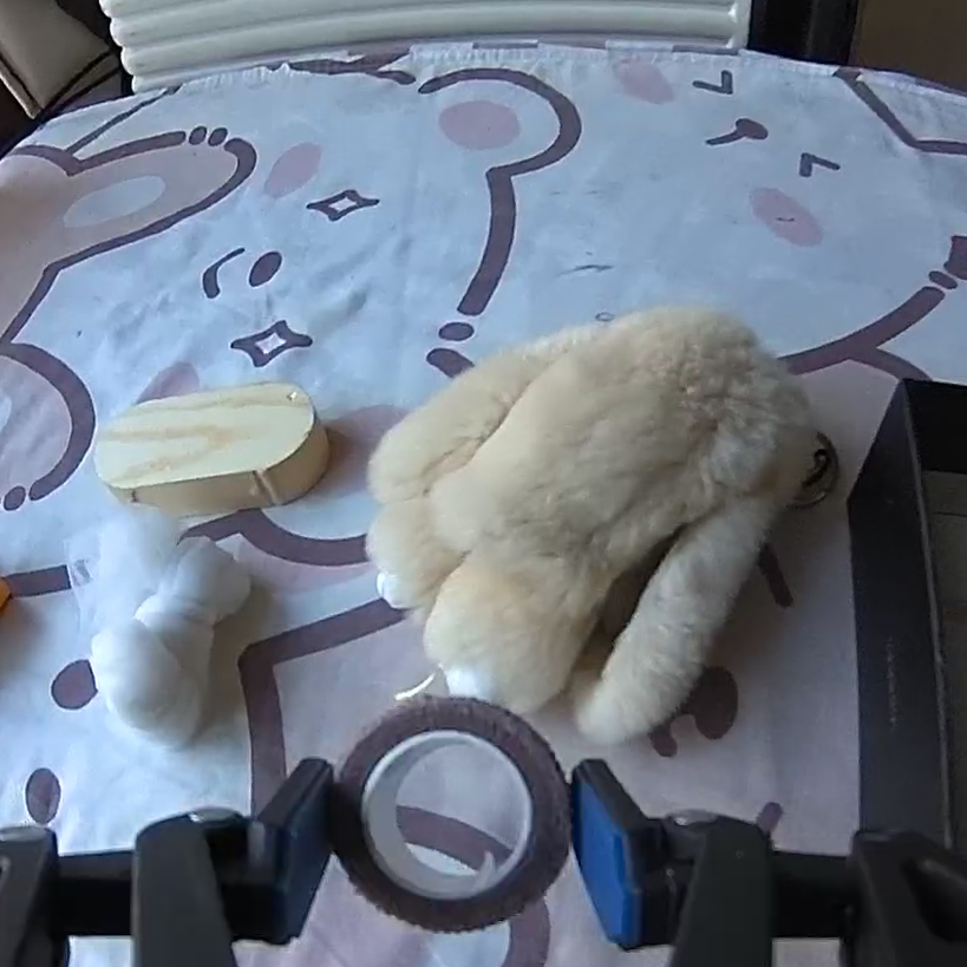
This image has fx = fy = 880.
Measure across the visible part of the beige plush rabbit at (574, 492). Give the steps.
Physical size ≈ 11.5 cm
Opposite edges: (429, 400), (737, 595)
Apparent size = √((737 - 429)² + (595 - 400)²) = 365 px
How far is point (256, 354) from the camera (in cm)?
37.6
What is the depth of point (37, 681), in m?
0.308
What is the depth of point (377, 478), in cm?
29.3
